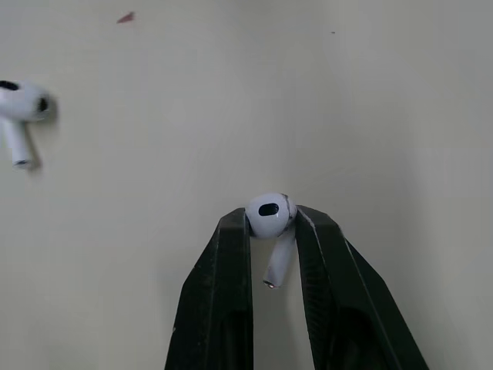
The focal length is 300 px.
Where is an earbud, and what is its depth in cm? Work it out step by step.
Pixel: (25, 102)
Edge pixels: (25, 82), (25, 167)
Size in the image = 167 - 82 = 85 px
Actual size ≈ 3.3 cm
Depth = focal length · actual size / size in the image = 300 · 3.3 / 85 = 11.6 cm
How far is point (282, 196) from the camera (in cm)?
10.0
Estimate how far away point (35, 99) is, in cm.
11.5
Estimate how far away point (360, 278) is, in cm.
6.5
